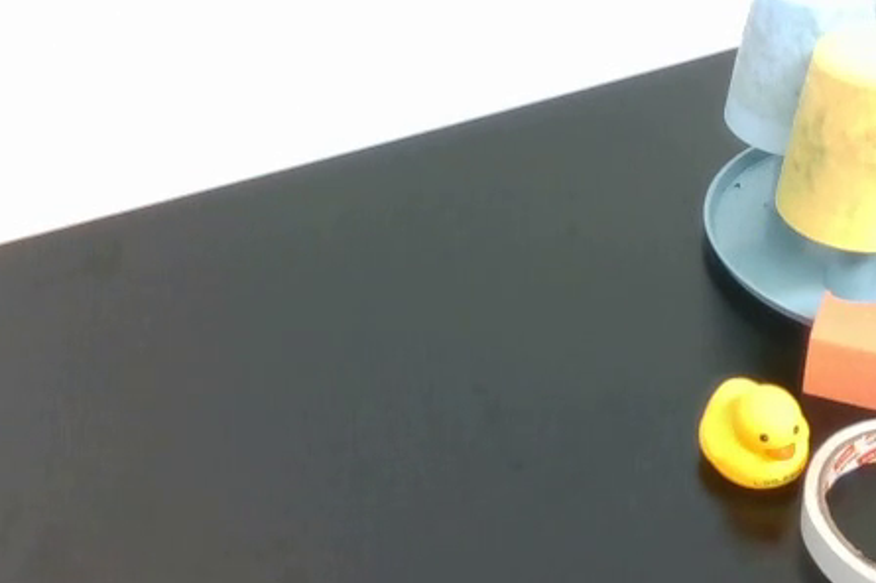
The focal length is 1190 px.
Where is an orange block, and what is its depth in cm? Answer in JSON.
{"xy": [855, 335], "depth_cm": 55.3}
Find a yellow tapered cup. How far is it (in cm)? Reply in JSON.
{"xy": [863, 176], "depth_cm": 55.7}
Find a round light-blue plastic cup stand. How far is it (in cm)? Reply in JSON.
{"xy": [766, 257], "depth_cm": 63.4}
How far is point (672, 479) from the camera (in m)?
0.516
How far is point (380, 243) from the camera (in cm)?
65.0
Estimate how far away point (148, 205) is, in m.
0.670
